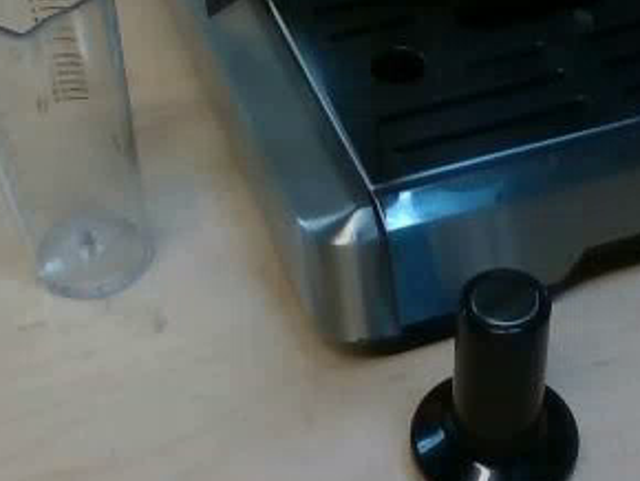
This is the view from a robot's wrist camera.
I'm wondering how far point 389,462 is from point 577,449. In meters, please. Around 0.056 m, point to point.
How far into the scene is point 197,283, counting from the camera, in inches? The camera is 17.8 in from point 197,283.
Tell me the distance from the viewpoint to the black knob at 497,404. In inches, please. About 14.2 in.
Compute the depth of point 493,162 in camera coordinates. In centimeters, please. 40.3 cm from the camera.
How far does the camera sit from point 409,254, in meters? 0.395 m, roughly.
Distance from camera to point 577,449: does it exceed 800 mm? no
